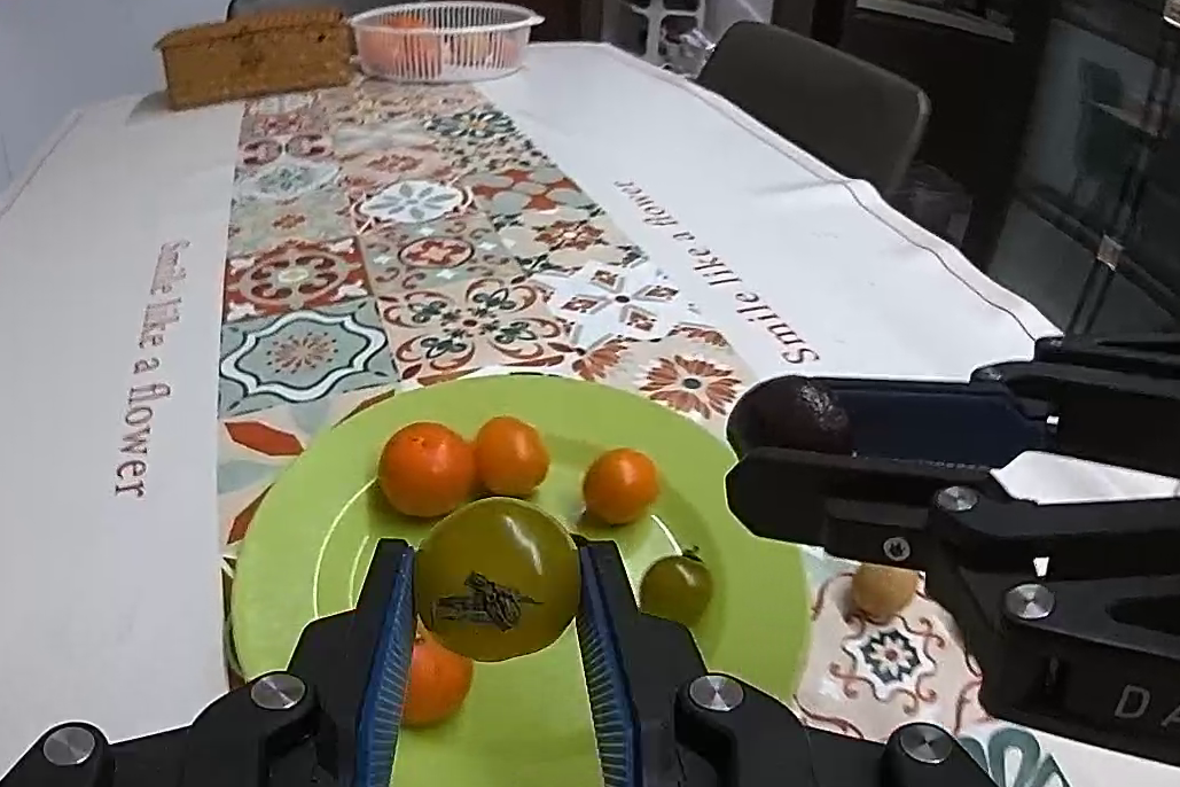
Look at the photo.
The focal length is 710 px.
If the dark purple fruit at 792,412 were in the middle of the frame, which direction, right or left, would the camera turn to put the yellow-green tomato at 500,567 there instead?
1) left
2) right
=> 1
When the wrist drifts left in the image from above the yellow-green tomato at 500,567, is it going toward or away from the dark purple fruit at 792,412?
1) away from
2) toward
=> 1
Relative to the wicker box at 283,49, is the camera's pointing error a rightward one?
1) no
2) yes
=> 2
